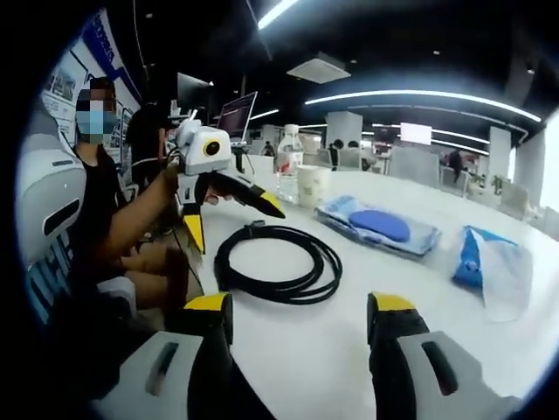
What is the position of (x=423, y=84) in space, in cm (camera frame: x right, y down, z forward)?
(260.2, -264.4, 241.4)

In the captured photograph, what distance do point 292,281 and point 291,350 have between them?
6.5 cm

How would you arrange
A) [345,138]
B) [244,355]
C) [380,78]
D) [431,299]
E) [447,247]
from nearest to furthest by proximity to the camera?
[244,355], [431,299], [447,247], [380,78], [345,138]

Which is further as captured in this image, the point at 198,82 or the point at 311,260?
the point at 198,82

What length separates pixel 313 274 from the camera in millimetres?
178

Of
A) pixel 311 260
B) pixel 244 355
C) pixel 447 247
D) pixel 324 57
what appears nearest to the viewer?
pixel 244 355

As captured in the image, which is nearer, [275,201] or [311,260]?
[311,260]

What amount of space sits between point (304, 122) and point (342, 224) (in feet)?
17.950

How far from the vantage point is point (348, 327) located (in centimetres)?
12.2

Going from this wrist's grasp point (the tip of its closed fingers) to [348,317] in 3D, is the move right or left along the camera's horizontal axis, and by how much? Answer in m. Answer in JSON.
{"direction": "right", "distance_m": 0.032}

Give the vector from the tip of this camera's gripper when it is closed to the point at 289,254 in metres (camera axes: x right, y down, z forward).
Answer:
(-0.020, -0.005, 0.096)

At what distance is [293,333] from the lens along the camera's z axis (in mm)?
117

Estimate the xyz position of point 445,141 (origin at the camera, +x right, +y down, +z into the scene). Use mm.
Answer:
(3939, -1909, 3444)

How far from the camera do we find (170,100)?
3378 millimetres

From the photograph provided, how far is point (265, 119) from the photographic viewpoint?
200.84 inches

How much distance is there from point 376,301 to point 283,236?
17.6 cm

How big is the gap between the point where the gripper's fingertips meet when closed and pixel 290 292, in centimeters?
2.6

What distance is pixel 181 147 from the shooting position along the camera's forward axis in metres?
0.228

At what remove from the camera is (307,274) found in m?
0.173

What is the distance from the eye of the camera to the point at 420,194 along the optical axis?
2.108 ft

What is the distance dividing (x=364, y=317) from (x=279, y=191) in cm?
35.8

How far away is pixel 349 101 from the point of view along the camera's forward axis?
4.445 metres

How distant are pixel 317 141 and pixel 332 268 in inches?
207.64

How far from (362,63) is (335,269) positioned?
383.8 centimetres

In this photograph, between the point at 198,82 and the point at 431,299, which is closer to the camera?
the point at 431,299

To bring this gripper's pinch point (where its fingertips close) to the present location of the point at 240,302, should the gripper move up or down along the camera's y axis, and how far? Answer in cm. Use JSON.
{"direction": "down", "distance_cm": 2.2}

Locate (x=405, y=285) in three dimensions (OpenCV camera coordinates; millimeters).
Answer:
(118, 78, 164)
